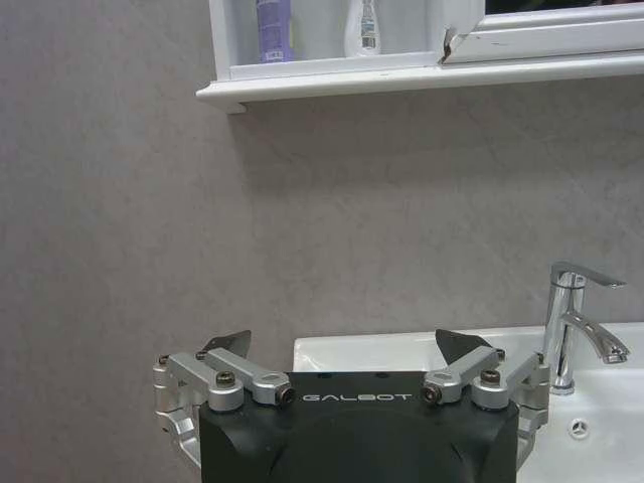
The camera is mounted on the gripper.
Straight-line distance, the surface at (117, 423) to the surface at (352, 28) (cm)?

75.9 cm

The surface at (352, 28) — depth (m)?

0.506 m

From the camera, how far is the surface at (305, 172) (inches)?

24.1 in

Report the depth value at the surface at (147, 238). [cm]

64.3 cm

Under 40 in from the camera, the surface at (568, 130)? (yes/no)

yes

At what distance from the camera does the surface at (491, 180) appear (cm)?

60.4 cm

